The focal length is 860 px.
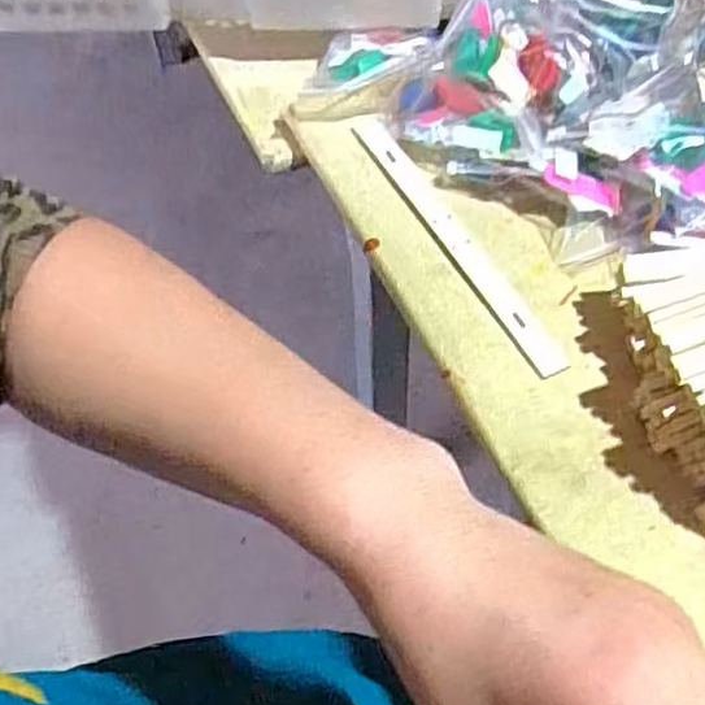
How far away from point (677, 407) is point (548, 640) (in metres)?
0.170

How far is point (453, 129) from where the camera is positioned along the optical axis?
0.472m

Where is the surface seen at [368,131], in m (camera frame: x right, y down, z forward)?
(0.010, -0.124, 0.503)

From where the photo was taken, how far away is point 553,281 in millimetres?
435

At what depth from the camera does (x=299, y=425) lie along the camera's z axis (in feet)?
0.919

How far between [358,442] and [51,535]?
3.407 feet

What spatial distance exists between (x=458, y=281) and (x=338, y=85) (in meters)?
0.157

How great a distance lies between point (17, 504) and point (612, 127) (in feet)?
3.343

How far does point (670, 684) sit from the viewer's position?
202 millimetres

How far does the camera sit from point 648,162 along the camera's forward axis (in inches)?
17.35

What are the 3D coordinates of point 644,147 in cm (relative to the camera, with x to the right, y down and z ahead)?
(15.0, -10.4, 44.4)

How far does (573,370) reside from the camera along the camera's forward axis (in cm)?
39.9

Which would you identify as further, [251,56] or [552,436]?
[251,56]

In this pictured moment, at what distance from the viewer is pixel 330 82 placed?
0.521 m

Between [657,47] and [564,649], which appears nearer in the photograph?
[564,649]

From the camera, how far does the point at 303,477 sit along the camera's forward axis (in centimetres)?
26.7

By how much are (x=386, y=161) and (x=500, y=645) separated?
1.070 feet

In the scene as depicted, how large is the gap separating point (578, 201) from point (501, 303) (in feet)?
0.243

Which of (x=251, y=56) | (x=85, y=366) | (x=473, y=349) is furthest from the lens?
(x=251, y=56)

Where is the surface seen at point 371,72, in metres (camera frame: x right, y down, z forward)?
(0.012, -0.161, 0.515)

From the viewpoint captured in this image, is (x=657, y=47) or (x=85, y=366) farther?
(x=657, y=47)

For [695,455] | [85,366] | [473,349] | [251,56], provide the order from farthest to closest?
1. [251,56]
2. [473,349]
3. [695,455]
4. [85,366]

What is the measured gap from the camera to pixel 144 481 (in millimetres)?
1219
